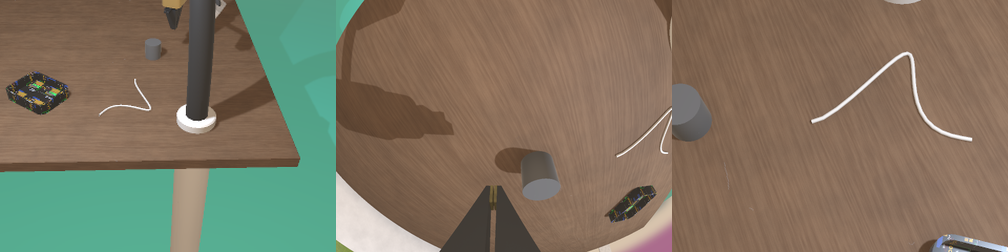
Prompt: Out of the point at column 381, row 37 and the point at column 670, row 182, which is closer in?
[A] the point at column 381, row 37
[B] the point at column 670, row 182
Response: A

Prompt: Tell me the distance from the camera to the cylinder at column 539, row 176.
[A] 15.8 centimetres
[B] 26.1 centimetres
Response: A

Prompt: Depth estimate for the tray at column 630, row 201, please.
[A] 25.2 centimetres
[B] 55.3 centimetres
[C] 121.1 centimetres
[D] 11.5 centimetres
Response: A

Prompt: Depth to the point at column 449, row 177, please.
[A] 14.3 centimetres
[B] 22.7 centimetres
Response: B

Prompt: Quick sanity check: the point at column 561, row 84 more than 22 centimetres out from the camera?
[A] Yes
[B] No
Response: B

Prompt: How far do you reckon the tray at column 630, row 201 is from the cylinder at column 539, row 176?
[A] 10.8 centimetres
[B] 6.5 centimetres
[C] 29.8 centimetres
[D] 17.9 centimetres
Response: C

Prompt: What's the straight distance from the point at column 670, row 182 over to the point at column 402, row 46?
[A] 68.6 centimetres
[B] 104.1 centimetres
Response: A

